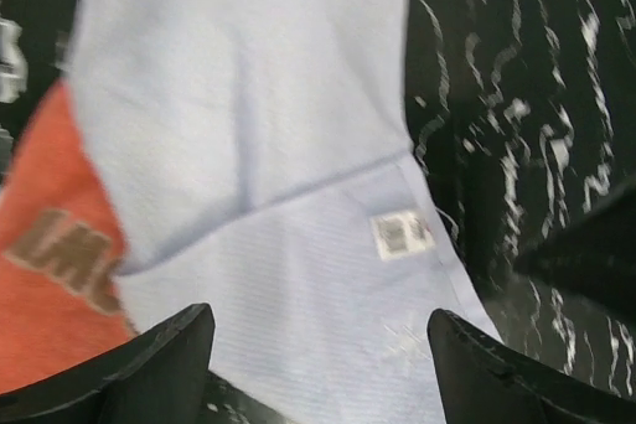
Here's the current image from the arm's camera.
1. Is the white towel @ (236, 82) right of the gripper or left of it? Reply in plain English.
The white towel? left.
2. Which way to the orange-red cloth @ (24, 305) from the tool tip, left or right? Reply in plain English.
Looks like left.
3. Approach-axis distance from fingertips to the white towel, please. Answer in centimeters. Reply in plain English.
19.0 centimetres forward.
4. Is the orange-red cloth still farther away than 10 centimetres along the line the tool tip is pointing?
no
